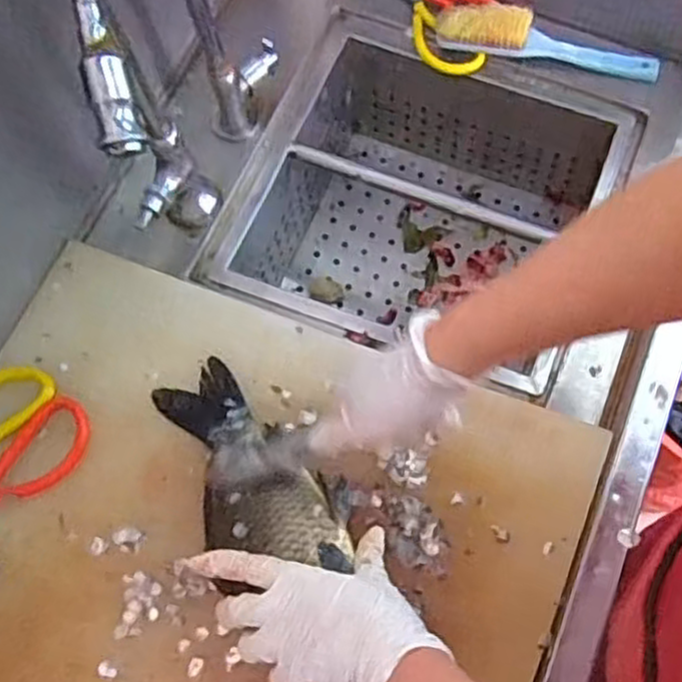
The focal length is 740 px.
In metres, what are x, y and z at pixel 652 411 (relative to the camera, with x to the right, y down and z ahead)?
(0.254, 0.058, 0.572)

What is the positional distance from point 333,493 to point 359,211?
43.3 centimetres

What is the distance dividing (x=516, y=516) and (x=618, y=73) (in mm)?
492

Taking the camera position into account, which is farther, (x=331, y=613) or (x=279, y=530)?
(x=279, y=530)

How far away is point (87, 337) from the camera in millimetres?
661

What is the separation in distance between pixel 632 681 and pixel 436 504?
204 mm

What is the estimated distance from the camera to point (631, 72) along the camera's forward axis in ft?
2.550

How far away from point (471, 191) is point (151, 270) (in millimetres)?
418

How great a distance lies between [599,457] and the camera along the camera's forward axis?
22.40 inches

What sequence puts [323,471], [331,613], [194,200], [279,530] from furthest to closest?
1. [194,200]
2. [323,471]
3. [279,530]
4. [331,613]

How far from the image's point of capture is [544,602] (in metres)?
0.528

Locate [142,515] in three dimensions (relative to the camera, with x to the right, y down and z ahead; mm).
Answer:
(-154, 142, 593)

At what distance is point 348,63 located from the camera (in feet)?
2.743

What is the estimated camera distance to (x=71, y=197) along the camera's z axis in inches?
26.78

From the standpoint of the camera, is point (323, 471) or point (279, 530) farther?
point (323, 471)

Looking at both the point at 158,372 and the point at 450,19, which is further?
the point at 450,19

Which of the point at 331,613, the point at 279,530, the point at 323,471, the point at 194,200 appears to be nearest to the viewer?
the point at 331,613

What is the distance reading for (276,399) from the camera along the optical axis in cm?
62.8

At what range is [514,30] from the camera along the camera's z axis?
76.2 centimetres

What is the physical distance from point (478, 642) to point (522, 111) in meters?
0.554

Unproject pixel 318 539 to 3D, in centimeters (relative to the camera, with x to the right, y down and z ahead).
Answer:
(-1.4, 14.5, 52.4)

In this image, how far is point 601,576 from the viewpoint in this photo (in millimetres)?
515

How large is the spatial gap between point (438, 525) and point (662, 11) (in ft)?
1.844
